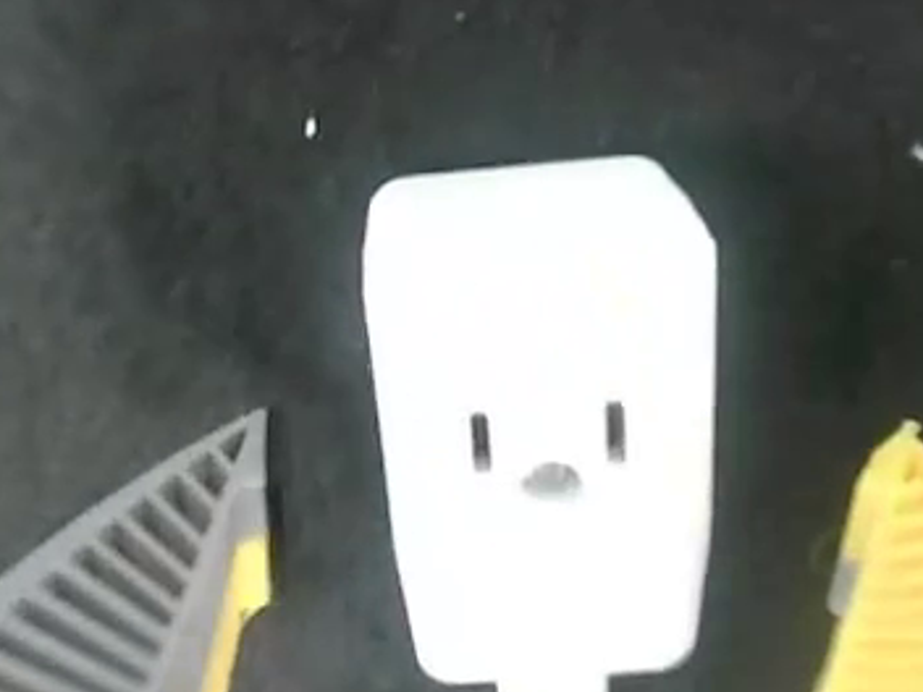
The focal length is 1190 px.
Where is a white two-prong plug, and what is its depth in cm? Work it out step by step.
Pixel: (536, 294)
Endpoints: (381, 440), (711, 440)
Apparent span = 711 - 381 = 330 px
True span: about 2.9 cm
Depth = focal length * true span / apparent span = 1190 * 2.9 / 330 = 10.5 cm
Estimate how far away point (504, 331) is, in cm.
10.1
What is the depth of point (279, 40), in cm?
11.8
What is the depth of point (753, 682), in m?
0.141
